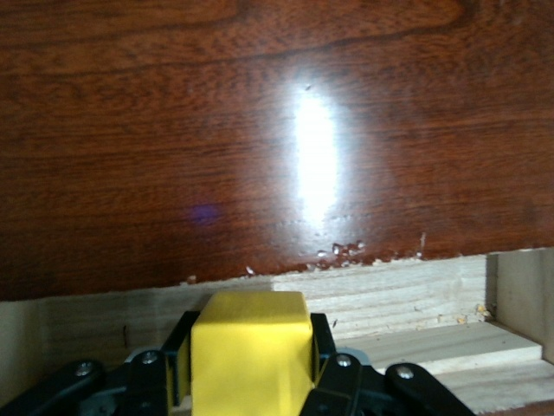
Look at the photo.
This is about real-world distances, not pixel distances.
Q: Checking: how far is the spot at (24, 155) from the spot at (143, 233)?
A: approximately 1.8 in
Q: Find a yellow block. Give the pixel, then the depth in inches.
A: (251, 347), 5.3 in
Q: At which pixel can you see the pale drawer, and how far away, in inches?
A: (432, 299), 9.3 in
Q: What's the camera's distance to the spot at (139, 207)?
A: approximately 4.5 in
